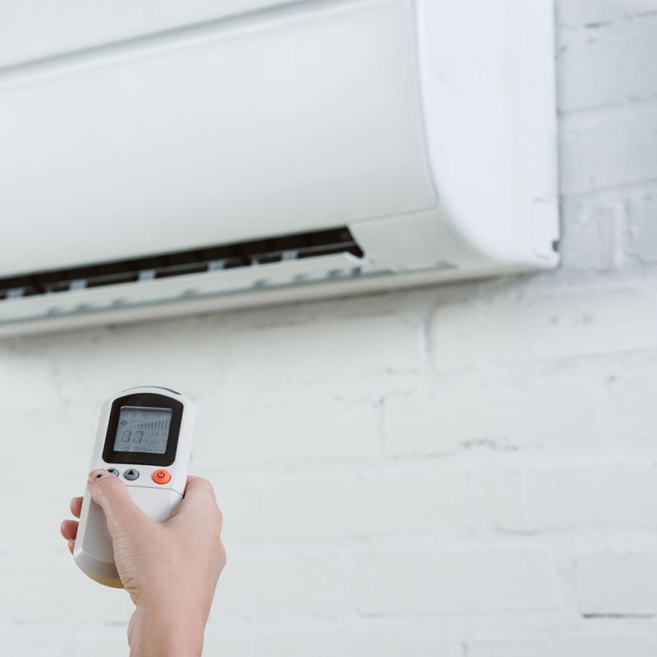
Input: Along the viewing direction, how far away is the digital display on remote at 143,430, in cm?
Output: Close to 106.8cm.
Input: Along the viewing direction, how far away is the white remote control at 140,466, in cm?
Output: Close to 105.3cm.
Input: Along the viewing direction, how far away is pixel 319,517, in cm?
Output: Close to 134.3cm.
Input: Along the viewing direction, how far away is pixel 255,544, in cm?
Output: Close to 136.8cm.
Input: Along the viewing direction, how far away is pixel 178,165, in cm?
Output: Close to 117.3cm.
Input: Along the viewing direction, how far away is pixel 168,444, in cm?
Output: Close to 105.9cm.
